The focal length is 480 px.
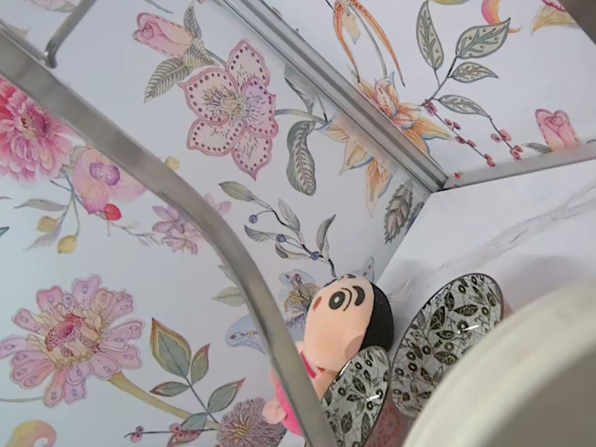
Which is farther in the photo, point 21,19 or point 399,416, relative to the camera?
point 21,19

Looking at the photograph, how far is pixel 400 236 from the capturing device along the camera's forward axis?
2.495 feet

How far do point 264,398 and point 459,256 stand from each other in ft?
1.186

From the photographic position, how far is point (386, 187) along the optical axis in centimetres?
75.7

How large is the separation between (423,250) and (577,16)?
1.344 ft

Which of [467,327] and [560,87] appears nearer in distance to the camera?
[467,327]

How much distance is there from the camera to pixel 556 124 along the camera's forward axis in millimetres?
474

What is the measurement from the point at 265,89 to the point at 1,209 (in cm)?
35.6

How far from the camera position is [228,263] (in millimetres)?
179

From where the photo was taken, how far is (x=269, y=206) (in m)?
0.719

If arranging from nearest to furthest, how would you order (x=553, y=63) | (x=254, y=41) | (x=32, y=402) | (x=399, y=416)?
(x=399, y=416)
(x=553, y=63)
(x=32, y=402)
(x=254, y=41)

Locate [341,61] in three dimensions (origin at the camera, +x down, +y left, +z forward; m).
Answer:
(-0.217, -0.068, 0.682)

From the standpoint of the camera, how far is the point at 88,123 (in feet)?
0.558

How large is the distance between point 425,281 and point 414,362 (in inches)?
7.13

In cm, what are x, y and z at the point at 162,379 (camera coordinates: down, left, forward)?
(19.7, 17.4, 68.4)

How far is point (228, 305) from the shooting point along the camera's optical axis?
705 millimetres

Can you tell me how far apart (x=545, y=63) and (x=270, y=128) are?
0.405m

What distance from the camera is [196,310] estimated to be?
69.6 centimetres

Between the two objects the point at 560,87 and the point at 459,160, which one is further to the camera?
the point at 459,160

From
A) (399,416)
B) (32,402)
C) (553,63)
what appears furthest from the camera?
(32,402)

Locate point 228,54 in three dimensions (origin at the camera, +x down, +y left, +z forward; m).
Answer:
(-0.225, 0.092, 0.710)

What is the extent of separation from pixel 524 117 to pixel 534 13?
5.28 inches

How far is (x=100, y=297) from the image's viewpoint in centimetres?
67.2
